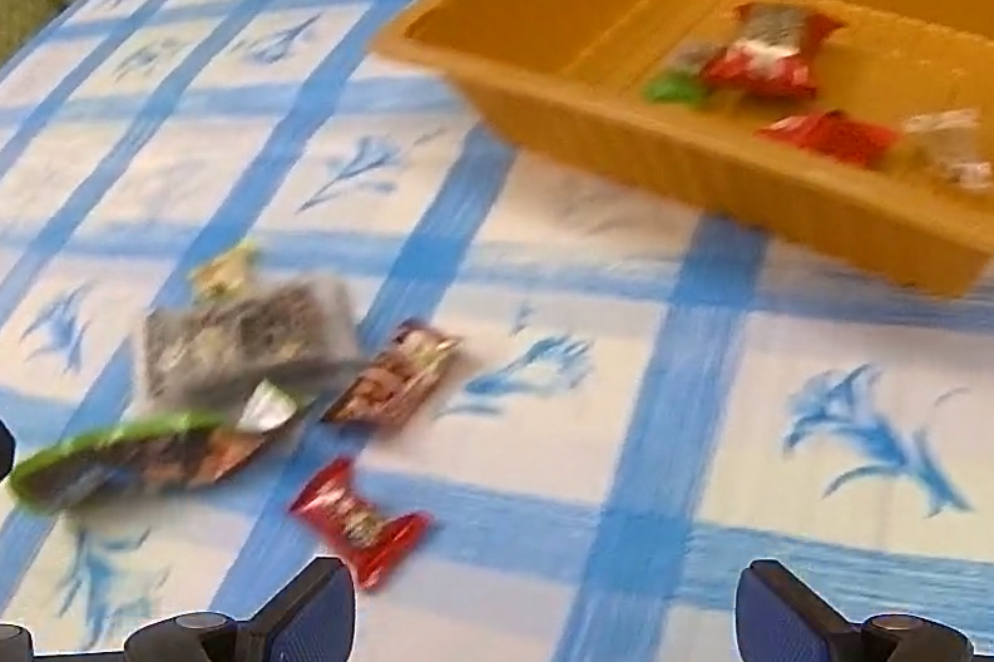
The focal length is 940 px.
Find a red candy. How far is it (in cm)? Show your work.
Position in the image: (370, 541)
Edges: (317, 474), (401, 558)
Span in pixels = √((401 - 317)² + (558 - 474)²) = 119 px
True span ≈ 3.7 cm
Depth = focal length · true span / span in pixels = 940 · 3.7 / 119 = 29.2 cm
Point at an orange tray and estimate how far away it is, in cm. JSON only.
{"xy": [983, 4], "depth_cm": 37.2}
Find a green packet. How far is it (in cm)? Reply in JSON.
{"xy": [154, 457], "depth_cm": 30.6}
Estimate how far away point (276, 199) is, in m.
0.43
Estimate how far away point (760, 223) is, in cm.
33.5
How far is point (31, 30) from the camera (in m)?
1.21
